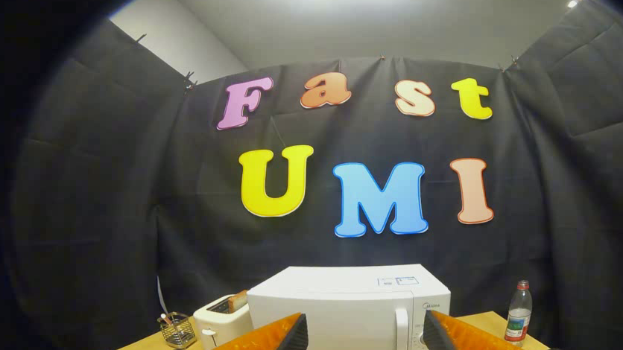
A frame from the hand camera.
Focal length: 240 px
- Camera distance of the bottle @ (519, 313)?
(A) 34.3 in (B) 20.1 in (C) 6.9 in (D) 11.8 in
- (D)
- Any idea how far the surface at (398, 76) is from the bottle @ (519, 313)?
(A) 73.9 in (B) 45.6 in
- (B)
- Please report the distance between the lens and the surface at (334, 157).
(A) 21.1 in (B) 36.9 in
- (B)
- is the toaster @ (220, 318) behind the surface at (206, 94) depth-wise
(A) No (B) Yes
- (A)
- how far away is the microwave @ (351, 318) from the camera in this shot
(A) 19.7 in (B) 13.8 in
- (B)
- does the surface at (492, 103) sit further than 87 in away from the lens
(A) No (B) Yes
- (A)
